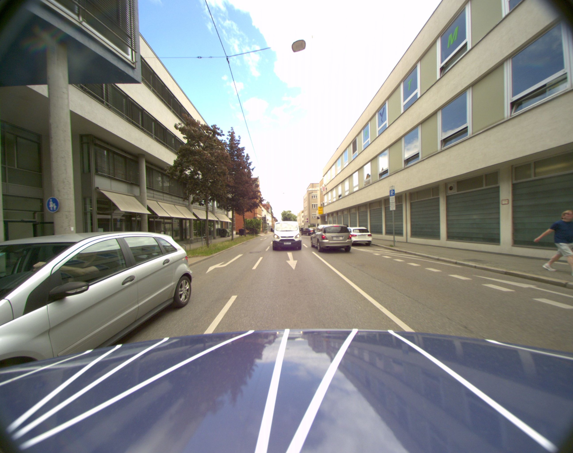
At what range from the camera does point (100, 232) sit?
11.6m

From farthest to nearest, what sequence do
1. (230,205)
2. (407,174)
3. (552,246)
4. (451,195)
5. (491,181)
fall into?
(230,205) → (407,174) → (451,195) → (491,181) → (552,246)

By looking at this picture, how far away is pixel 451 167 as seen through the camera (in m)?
10.4

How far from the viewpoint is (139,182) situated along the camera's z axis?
46.4ft

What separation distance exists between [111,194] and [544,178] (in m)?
20.7

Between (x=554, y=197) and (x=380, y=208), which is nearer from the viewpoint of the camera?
(x=554, y=197)

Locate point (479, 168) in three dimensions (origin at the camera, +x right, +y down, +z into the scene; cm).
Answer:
(849, -264, 889)

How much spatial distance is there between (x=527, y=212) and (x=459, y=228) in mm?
3242

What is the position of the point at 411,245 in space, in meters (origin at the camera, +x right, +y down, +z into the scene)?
(8.86, 1.18, 14.42)

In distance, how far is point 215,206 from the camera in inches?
1151

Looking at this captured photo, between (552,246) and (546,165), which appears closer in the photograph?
(552,246)

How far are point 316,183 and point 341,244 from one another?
49.6 m

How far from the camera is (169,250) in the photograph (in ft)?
13.7

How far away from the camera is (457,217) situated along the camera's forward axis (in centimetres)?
1122

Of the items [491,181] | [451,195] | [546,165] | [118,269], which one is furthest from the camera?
[451,195]

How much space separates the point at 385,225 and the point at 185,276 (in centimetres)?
1871

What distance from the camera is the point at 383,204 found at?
19.3m

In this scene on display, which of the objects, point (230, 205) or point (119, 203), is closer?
point (119, 203)

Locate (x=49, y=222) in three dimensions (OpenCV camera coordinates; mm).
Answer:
(-13209, -325, 11164)

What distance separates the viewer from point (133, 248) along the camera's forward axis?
10.8 feet

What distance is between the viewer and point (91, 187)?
11.2 metres

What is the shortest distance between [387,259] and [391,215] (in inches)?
372

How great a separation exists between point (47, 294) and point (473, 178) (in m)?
14.7
